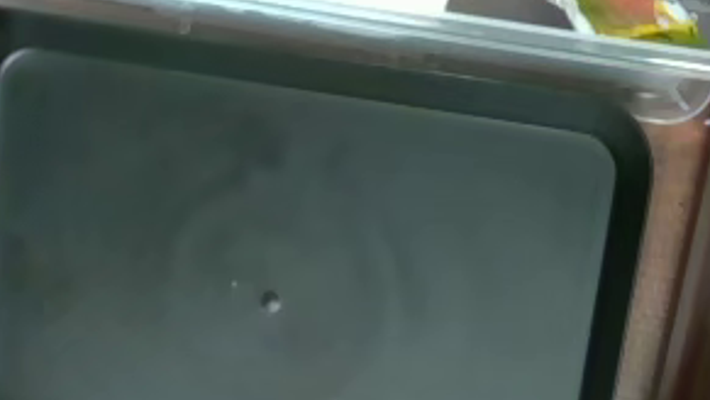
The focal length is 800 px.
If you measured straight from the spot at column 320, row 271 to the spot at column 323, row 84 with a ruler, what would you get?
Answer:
7.2cm
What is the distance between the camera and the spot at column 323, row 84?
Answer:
31.2cm
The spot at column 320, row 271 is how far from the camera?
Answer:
31.6cm
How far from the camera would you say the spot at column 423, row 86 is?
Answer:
29.5cm
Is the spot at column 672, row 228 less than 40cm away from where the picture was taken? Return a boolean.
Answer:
True
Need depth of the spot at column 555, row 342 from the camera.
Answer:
29.2cm
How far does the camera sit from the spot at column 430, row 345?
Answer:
30.4cm
